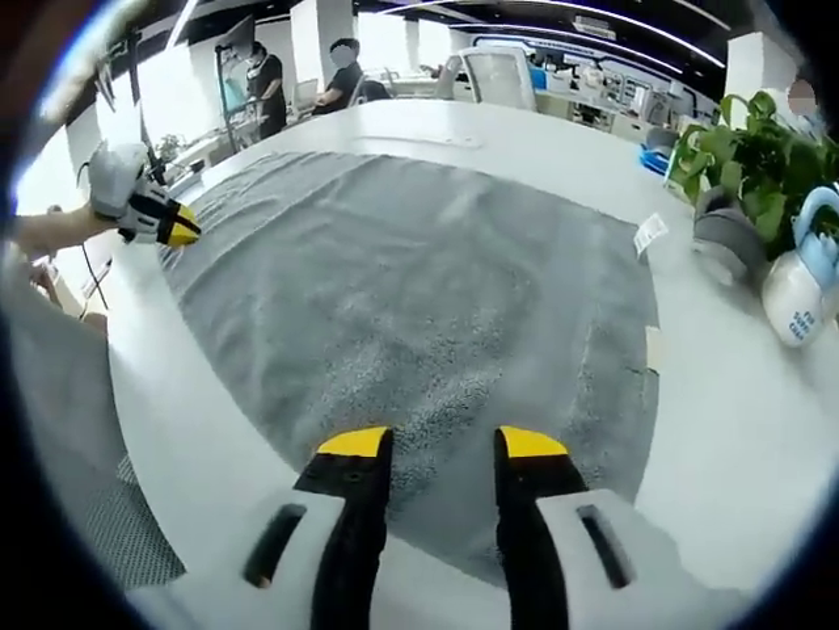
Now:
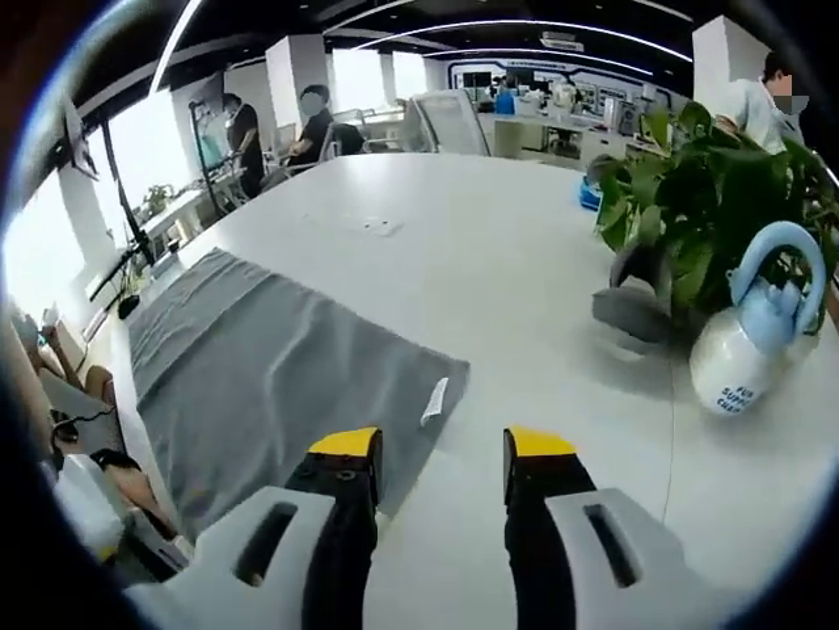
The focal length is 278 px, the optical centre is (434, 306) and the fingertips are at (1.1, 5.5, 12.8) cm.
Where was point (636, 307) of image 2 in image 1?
[742, 229]
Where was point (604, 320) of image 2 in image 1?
[713, 240]
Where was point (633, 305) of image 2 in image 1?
[740, 226]
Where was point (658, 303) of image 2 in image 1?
[755, 230]
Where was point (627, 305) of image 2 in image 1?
[735, 226]
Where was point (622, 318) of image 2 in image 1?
[730, 237]
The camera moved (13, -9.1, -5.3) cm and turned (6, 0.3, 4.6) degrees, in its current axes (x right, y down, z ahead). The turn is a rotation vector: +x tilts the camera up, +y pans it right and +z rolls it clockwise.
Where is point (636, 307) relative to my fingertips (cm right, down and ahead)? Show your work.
Same point in image 1: (742, 229)
Lens distortion: too large to triangulate
Depth by eye ~ 20.1 cm
Right of the camera ~ 18.2 cm
Down from the camera ~ 0.2 cm
Offset = (right, down, depth) - fingertips = (18.2, 0.2, 20.1) - (1.1, 5.5, 12.8) = (17.1, -5.3, 7.3) cm
Between the fingers? no
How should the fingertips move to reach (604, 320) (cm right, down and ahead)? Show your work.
Same point in image 1: (713, 240)
Lens distortion: too large to triangulate
Depth by eye ~ 23.8 cm
Right of the camera ~ 17.0 cm
Down from the camera ~ 1.5 cm
Offset = (right, down, depth) - fingertips = (17.0, 1.5, 23.8) - (1.1, 5.5, 12.8) = (15.9, -4.0, 11.0) cm
Between the fingers? no
